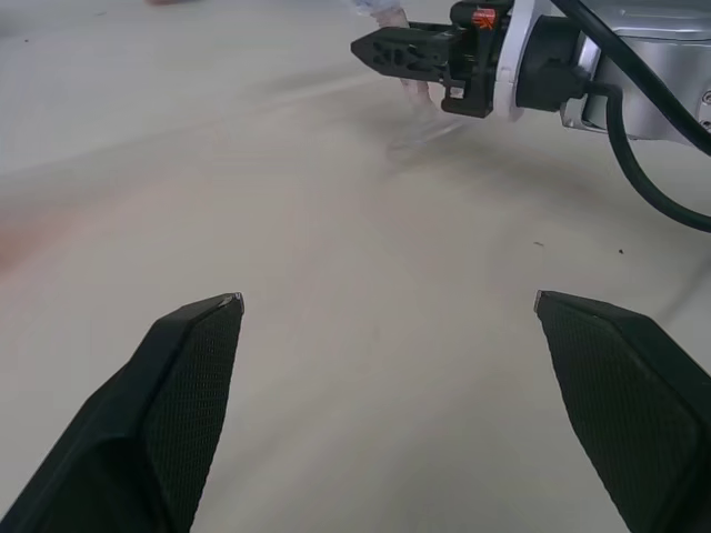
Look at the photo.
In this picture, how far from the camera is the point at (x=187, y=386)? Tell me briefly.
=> Maybe 0.07 m.
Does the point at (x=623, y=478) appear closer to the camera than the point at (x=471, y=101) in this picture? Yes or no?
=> Yes
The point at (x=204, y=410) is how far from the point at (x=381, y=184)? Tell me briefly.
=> Around 0.22 m, point to point.
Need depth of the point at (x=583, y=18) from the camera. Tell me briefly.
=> Depth: 0.18 m.
